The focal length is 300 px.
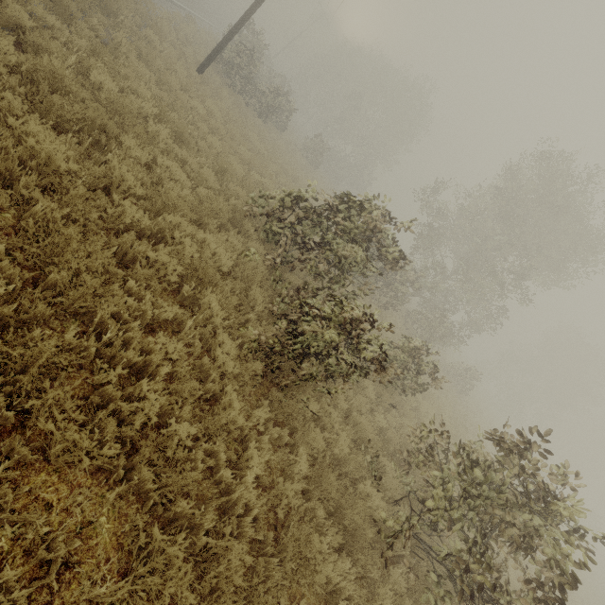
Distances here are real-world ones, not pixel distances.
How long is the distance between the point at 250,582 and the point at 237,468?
46.6 inches

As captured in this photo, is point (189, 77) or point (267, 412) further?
point (189, 77)

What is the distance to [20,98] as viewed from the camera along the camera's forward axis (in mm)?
4176

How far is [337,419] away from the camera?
20.4 ft

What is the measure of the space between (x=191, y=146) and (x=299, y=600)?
9978 mm

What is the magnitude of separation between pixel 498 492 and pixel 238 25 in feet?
56.9

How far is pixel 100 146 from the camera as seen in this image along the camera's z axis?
555 cm

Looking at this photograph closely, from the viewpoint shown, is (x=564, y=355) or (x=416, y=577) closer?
(x=416, y=577)

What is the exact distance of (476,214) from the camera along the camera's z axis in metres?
19.7

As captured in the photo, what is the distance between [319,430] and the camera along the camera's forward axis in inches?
214

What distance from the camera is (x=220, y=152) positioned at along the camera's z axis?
402 inches

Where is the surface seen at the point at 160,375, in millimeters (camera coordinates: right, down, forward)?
(-1741, 896, 3701)

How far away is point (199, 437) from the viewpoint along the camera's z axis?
3932mm

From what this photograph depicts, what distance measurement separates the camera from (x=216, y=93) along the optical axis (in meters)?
14.1

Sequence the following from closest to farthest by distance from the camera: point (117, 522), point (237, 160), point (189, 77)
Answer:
point (117, 522) < point (237, 160) < point (189, 77)

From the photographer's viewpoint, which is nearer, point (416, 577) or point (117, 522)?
point (117, 522)

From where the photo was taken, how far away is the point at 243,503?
3686mm

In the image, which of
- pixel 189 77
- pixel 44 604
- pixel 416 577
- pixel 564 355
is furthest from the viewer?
pixel 564 355

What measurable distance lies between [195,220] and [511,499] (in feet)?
25.3
